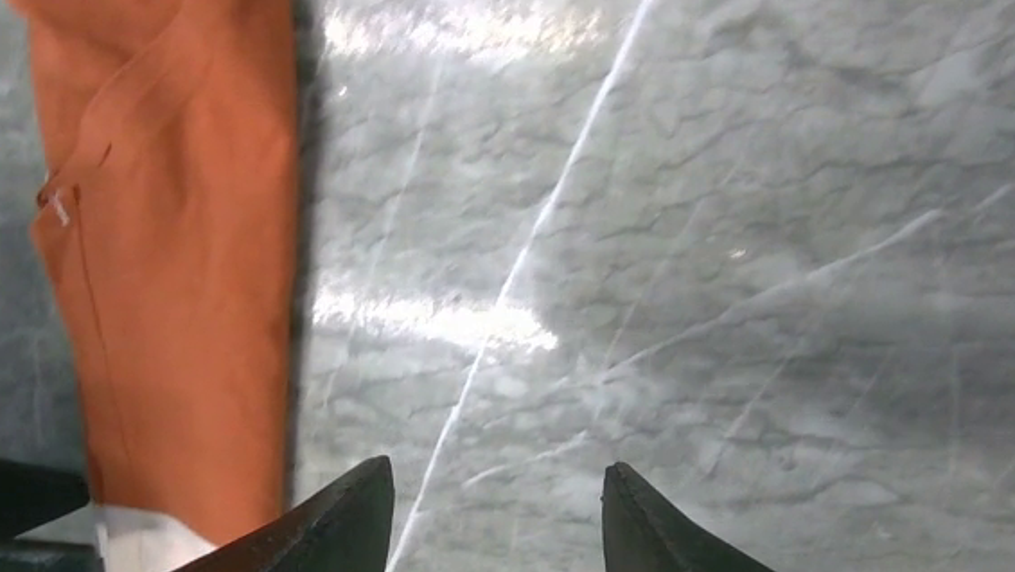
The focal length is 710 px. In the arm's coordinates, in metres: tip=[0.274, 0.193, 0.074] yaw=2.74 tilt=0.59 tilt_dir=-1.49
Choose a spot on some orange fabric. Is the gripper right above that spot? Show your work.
Orange fabric: pixel (164, 67)
Going straight down, the gripper lands at: (567, 377)
Error right in the picture ≈ -0.113 m
Error up in the picture ≈ 0.085 m
Picture right, in the arm's axes = (cos(yaw), sin(yaw)) = (cos(2.74), sin(2.74)) = (-0.920, 0.391)
Picture up, in the arm's axes = (-sin(yaw), cos(yaw)) = (-0.391, -0.920)
Move = error right × picture right + error up × picture up = -0.113 × (-0.920, 0.391) + 0.085 × (-0.391, -0.920) = (0.071, -0.122) m
Target = tip + move = (0.274, 0.193) + (0.071, -0.122) = (0.345, 0.071) m
Distance to move = √(0.071² + (-0.122)²) = 0.141 m
Lined up (within 0.02 m)? 0.141 ≥ 0.02, so no
